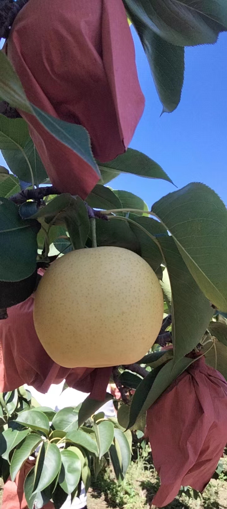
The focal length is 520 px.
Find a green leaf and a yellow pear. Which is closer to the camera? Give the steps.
Green leaf: at (184, 302), depth ≈ 41.4 cm
Yellow pear: at (98, 308), depth ≈ 33.2 cm
Compare the depths: 33.2 < 41.4
Closer: yellow pear
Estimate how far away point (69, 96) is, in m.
0.350
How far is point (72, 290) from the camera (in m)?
0.337
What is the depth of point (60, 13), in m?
0.340
